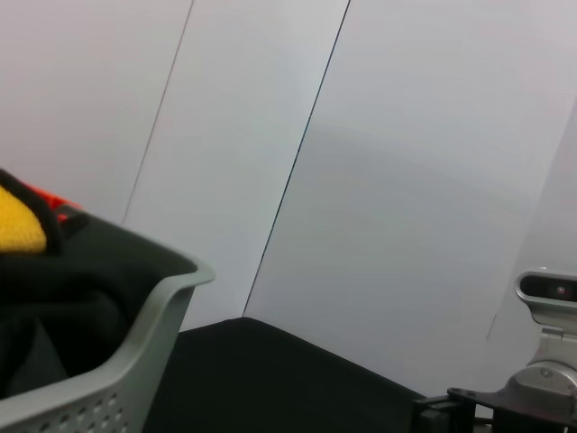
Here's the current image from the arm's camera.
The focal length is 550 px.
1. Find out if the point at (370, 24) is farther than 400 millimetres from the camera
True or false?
true
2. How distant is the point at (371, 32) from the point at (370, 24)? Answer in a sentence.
As the crow flies, the point at (370, 24) to the point at (371, 32) is 11 millimetres.
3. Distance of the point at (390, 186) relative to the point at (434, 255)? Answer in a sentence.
The actual distance between the point at (434, 255) and the point at (390, 186) is close to 123 millimetres.
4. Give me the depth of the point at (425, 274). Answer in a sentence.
The z-distance from the camera to the point at (425, 274) is 835 millimetres.
